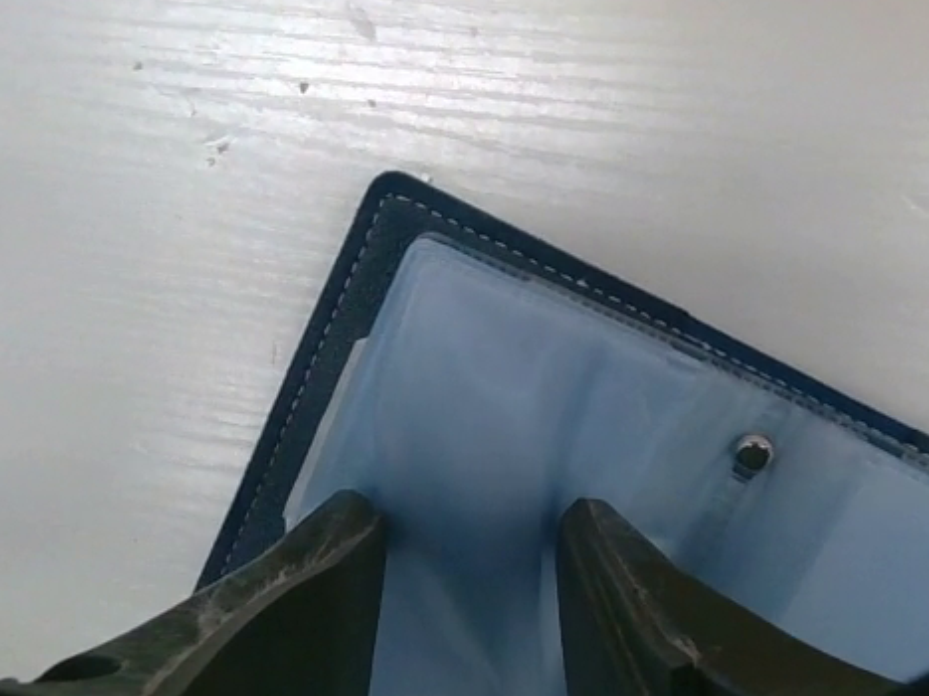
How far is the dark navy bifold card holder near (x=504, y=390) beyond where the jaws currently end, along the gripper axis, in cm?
around 1.0 cm
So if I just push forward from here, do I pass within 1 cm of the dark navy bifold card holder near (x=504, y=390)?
no
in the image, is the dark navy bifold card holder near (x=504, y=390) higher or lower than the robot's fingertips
higher
